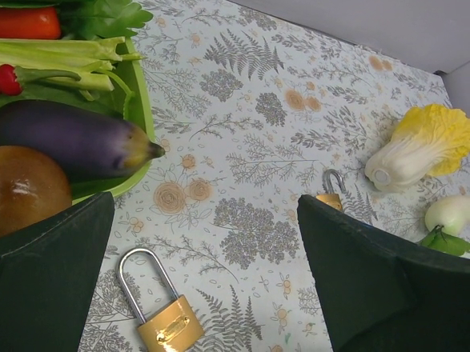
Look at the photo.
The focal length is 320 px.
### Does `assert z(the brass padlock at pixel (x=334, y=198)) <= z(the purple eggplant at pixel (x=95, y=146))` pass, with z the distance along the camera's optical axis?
No.

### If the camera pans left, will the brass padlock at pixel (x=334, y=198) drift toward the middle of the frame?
No.

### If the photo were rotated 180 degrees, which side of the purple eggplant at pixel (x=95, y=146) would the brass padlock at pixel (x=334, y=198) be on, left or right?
Left.

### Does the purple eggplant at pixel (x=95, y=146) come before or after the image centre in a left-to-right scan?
Before.

